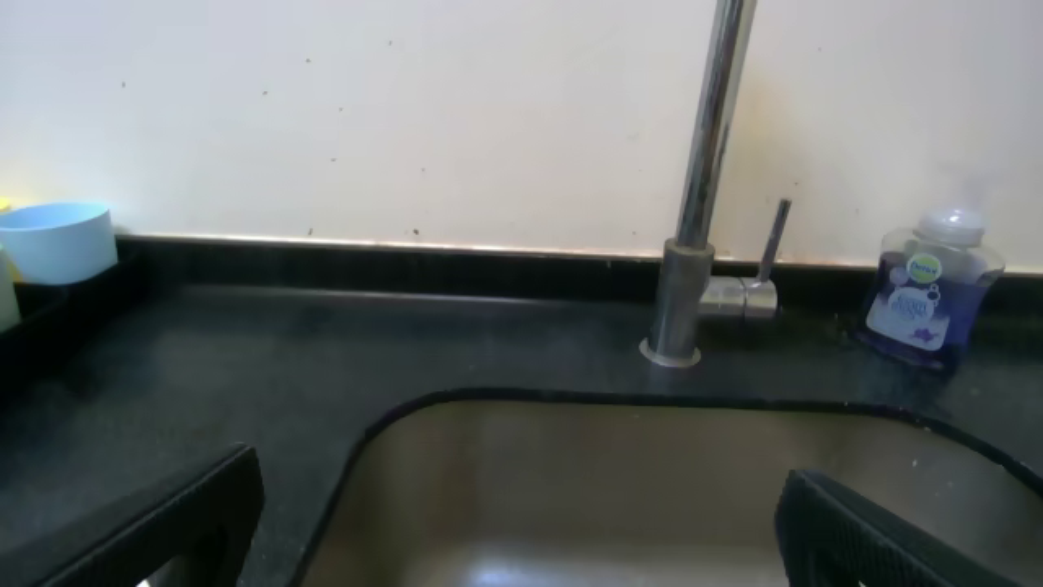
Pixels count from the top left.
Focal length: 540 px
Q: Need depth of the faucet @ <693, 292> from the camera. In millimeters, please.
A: 390 millimeters
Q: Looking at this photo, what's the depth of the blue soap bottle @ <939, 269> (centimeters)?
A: 40.7 centimeters
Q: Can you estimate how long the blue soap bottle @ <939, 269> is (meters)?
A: 0.124 meters
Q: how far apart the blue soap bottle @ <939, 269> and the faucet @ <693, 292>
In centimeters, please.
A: 19.8 centimeters
